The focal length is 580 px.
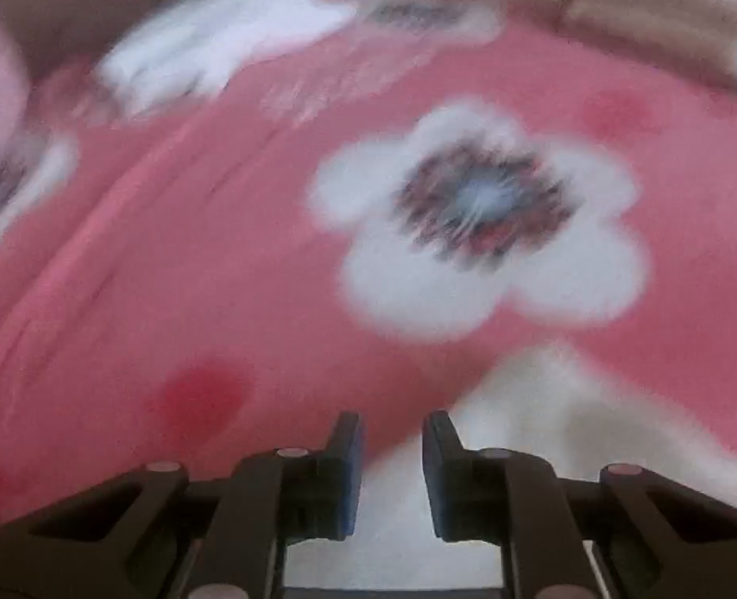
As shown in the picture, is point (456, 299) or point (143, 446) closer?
point (143, 446)

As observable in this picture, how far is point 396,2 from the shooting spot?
76.5 cm

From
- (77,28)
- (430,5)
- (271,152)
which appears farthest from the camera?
(430,5)

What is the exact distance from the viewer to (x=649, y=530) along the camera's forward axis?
0.223ft

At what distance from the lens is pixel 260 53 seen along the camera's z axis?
1.932 feet

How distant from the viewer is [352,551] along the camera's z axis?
207 mm

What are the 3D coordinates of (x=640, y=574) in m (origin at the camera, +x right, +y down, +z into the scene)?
(0.035, 0.036, 0.065)

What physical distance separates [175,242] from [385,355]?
167mm

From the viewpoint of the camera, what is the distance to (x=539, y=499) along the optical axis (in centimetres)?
8.2

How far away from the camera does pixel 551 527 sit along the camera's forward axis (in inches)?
2.87

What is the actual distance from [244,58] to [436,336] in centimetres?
41.1

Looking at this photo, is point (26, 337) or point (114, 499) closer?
point (114, 499)

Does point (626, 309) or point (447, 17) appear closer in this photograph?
point (626, 309)

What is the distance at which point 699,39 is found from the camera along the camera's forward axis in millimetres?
560

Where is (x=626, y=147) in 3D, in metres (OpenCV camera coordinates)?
(0.217, -0.128, 0.456)

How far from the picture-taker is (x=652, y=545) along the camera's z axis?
6.4cm

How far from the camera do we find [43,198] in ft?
1.40

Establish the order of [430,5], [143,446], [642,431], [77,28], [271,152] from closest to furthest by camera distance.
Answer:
[642,431] < [143,446] < [271,152] < [77,28] < [430,5]

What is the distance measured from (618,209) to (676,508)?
1.161 ft

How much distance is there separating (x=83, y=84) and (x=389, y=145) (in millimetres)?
397

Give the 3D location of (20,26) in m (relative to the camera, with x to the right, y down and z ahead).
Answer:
(-0.387, -0.297, 0.519)

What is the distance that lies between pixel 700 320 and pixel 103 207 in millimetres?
409

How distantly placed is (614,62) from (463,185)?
33.8 centimetres
